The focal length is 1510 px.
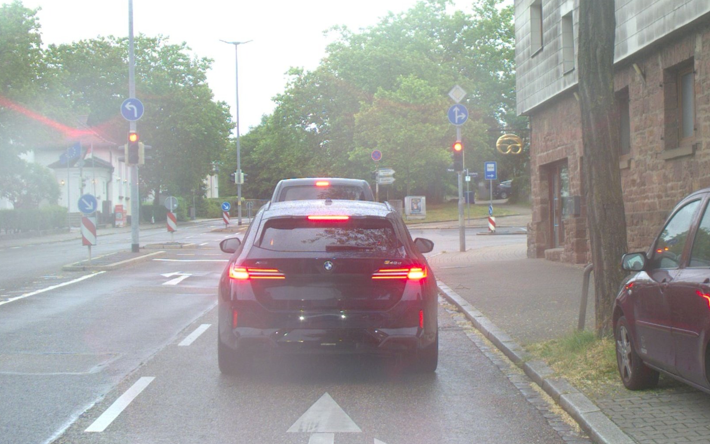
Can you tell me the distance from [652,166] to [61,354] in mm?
12089

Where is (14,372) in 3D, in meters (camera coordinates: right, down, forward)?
(-3.03, 1.33, 13.43)

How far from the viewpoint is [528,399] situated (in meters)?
11.5

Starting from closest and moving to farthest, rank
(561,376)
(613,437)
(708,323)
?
1. (708,323)
2. (613,437)
3. (561,376)

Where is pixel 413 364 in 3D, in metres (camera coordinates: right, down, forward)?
(0.47, 1.14, 12.21)

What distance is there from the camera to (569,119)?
31.0 meters

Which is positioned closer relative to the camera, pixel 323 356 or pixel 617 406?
pixel 617 406

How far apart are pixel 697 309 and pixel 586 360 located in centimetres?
427

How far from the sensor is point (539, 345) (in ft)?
47.5

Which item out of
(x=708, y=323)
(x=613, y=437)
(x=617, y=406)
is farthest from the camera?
(x=617, y=406)

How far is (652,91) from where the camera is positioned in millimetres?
23849

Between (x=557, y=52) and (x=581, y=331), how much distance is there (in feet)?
52.2

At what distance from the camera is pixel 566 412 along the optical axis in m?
10.8

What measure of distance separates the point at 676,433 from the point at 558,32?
71.9 ft

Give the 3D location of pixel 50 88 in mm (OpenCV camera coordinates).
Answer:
(-13215, -5765, 65378)

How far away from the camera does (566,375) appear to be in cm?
1206

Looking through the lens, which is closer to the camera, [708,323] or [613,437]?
[708,323]

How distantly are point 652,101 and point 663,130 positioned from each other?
882mm

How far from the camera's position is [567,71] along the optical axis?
2966 cm

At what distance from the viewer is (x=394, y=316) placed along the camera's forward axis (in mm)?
12169

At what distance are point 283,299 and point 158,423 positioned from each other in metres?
2.24

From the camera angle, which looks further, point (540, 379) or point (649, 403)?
point (540, 379)

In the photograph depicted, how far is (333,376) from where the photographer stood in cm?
1220
